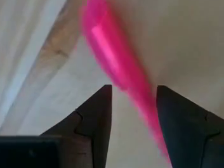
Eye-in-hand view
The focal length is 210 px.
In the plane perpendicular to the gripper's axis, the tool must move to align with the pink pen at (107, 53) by 1.6 cm to the left and 2.3 cm up.
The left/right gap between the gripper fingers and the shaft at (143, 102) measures 0.4 cm to the right.
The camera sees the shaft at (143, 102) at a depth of 12.0 cm.
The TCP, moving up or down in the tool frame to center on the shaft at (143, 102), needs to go 0.9 cm down.
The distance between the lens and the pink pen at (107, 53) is 10.5 cm.
